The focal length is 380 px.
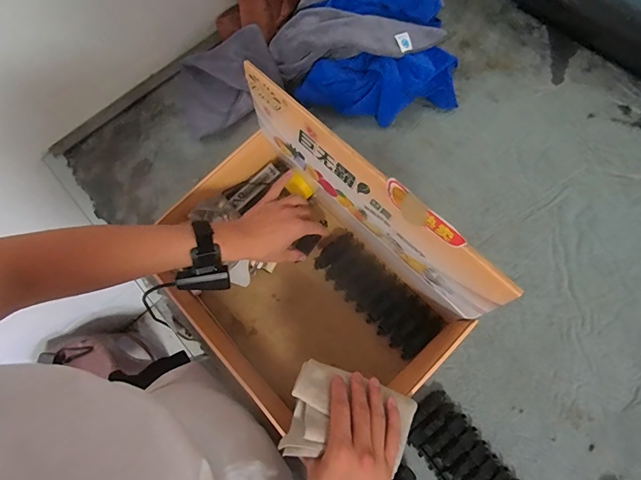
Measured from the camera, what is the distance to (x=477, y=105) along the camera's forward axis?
72.9 cm

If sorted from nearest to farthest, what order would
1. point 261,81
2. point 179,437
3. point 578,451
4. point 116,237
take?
1. point 179,437
2. point 116,237
3. point 261,81
4. point 578,451

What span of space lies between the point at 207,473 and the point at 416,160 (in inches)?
22.52

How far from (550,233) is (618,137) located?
24.4cm

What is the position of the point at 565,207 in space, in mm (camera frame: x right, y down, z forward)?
(426, -57, 657)

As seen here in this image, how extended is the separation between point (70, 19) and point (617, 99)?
3.276 feet

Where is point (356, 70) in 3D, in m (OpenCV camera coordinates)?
(0.066, -0.308, 0.686)

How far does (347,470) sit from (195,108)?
27.44 inches

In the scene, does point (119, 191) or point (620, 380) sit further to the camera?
point (119, 191)

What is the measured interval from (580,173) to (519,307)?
284 mm

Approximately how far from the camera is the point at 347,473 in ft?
1.199

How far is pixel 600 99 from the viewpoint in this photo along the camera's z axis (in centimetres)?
72.6

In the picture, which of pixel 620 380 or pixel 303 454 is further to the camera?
pixel 620 380

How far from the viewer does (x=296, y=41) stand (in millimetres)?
683

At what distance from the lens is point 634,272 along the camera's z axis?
2.009 feet

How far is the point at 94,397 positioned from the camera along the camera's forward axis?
12.80 inches

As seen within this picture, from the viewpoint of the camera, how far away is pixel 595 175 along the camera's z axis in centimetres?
67.4

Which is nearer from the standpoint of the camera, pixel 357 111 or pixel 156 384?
pixel 156 384

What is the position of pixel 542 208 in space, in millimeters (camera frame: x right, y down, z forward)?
(387, -55, 658)

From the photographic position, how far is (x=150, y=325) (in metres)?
1.636

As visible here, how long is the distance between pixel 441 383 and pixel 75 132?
0.838 meters

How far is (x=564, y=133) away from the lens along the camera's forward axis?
70.2 centimetres

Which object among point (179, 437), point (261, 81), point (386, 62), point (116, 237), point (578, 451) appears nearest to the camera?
point (179, 437)
